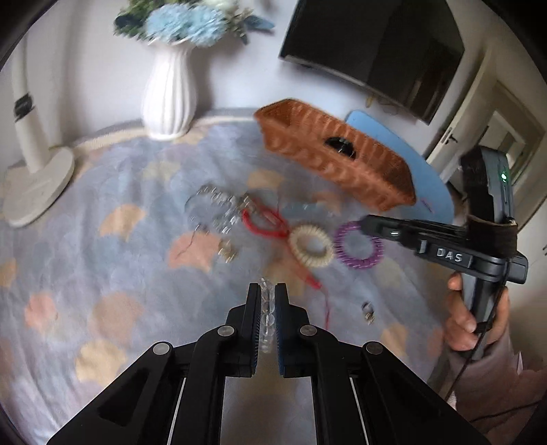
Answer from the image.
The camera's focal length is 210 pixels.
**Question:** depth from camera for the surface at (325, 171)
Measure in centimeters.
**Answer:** 31.6 cm

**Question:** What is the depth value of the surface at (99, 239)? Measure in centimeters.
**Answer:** 17.0 cm

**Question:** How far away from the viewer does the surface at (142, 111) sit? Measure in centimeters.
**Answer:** 24.0 cm

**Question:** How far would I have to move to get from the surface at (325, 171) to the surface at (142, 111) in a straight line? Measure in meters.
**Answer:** 0.307 m

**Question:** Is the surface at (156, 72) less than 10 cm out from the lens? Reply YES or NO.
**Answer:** NO

